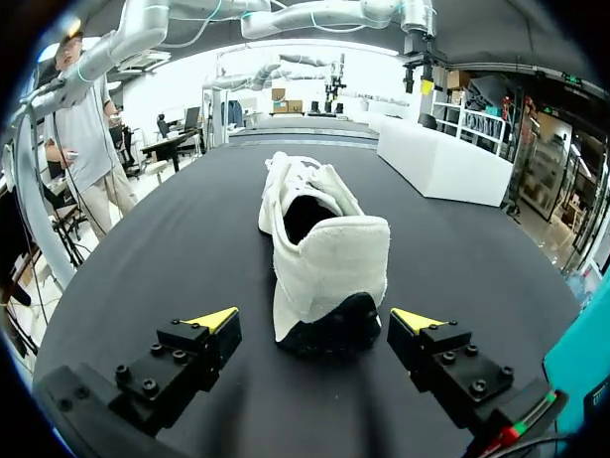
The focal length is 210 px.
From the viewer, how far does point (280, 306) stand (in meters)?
0.159

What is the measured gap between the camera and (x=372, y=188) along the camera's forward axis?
0.432 metres

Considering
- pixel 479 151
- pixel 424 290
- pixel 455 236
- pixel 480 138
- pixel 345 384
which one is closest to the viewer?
pixel 345 384

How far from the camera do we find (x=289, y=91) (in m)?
3.554

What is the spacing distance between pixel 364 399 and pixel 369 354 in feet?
0.137

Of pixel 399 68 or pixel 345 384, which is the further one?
pixel 399 68

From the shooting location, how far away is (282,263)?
135 millimetres

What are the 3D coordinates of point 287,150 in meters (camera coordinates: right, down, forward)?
(-0.065, -0.280, 0.706)

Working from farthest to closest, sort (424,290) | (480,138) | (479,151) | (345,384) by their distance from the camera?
(480,138) → (479,151) → (424,290) → (345,384)

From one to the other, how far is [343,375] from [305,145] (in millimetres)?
788

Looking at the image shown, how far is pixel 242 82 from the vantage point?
4.622 ft

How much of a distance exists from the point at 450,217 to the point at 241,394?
437mm

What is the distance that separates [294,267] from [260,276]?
10.9 cm

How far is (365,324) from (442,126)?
5340mm

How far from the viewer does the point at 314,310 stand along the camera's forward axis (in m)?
0.122

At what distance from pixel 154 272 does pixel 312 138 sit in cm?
107.3

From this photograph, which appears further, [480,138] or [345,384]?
[480,138]

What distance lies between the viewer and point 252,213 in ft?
1.093

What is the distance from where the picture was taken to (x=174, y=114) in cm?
384.8

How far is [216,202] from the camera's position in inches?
14.49

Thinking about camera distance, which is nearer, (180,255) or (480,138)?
(180,255)

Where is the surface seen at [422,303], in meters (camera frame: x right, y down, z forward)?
(0.124, 0.079, 0.186)

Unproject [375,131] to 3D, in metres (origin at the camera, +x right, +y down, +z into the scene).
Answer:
(0.525, -0.745, 1.398)
